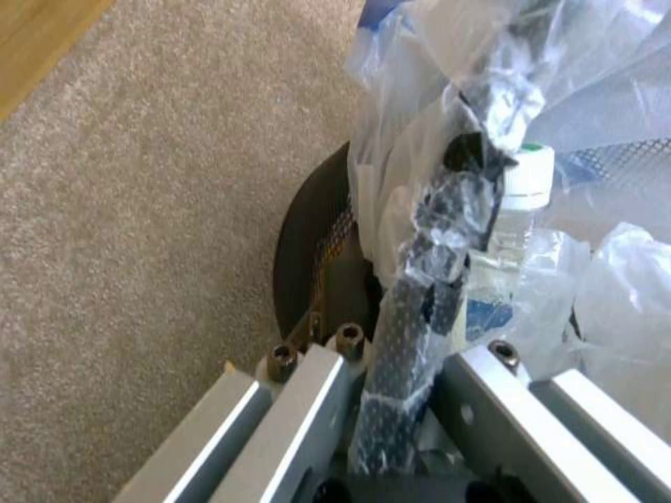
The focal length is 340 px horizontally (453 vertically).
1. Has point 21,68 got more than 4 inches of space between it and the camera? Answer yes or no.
yes
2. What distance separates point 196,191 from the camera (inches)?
12.8
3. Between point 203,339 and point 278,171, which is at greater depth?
point 278,171
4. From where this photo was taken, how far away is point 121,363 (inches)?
11.1
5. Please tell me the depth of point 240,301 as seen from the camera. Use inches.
12.8
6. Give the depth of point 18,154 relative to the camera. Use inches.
10.9
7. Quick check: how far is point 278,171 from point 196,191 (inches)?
3.3
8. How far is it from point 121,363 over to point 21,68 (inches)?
7.7
